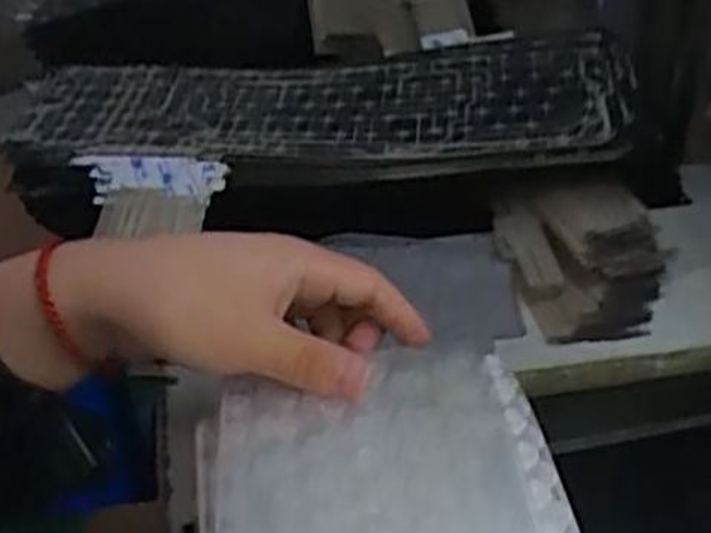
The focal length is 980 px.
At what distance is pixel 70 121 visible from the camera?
0.63m

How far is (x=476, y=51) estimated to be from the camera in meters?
0.63

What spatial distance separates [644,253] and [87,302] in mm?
344

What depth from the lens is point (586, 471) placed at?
0.51 meters

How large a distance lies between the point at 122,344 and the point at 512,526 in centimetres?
19.0

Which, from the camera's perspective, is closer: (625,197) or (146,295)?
(146,295)

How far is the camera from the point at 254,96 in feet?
2.08

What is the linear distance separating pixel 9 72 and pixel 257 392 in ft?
2.95

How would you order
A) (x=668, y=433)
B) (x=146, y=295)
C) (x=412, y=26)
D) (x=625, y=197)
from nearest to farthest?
(x=146, y=295) < (x=668, y=433) < (x=625, y=197) < (x=412, y=26)

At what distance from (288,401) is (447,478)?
7.7 centimetres

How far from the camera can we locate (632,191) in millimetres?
583

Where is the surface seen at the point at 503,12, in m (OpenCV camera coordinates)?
(0.116, -0.200, 0.773)

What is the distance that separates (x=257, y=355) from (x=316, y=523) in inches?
3.40

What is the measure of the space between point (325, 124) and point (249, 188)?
0.221ft

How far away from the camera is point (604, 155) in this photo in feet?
1.84

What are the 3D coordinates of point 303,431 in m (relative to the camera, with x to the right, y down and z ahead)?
(-0.021, 0.066, 0.389)

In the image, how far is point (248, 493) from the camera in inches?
14.27

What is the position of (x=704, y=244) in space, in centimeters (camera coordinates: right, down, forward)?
(22.8, -1.4, 64.3)

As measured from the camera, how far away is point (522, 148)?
568 mm

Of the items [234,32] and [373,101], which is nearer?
[373,101]

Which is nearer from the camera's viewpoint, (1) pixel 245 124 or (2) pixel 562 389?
(2) pixel 562 389

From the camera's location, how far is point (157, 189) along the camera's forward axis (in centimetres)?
55.4

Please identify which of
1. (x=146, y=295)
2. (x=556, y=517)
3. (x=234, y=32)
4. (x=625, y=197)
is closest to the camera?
(x=556, y=517)
